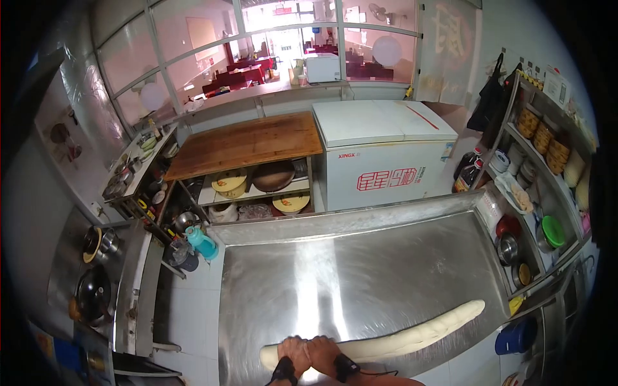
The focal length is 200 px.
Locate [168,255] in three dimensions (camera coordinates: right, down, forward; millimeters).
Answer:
(-1111, 481, 1318)

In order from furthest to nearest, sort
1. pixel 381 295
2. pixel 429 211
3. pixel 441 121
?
1. pixel 441 121
2. pixel 429 211
3. pixel 381 295

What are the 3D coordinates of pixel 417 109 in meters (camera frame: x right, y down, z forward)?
(0.978, -0.760, 1.359)

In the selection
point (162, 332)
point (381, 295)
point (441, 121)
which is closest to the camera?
point (381, 295)

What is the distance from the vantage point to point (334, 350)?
17.01 inches

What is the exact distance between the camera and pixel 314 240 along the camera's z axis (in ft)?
2.436

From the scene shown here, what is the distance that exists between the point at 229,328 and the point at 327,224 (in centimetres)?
51.7

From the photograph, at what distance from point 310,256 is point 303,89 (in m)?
1.321

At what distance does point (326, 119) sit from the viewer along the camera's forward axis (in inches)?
49.99

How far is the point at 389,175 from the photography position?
140.3 centimetres

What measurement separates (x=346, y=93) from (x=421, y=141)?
74.9 cm

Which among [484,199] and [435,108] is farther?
[435,108]

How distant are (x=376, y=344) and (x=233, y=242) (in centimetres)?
63.8

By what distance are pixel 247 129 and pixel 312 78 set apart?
67.2 cm

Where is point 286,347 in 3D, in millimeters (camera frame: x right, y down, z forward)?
(-45, 424, 443)

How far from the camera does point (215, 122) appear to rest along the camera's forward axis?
1593mm

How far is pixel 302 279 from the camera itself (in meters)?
0.650

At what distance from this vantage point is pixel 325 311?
575 millimetres

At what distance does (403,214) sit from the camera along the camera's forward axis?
680 millimetres

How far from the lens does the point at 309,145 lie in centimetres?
125.8

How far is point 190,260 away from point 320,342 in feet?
4.585

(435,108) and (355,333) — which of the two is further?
(435,108)
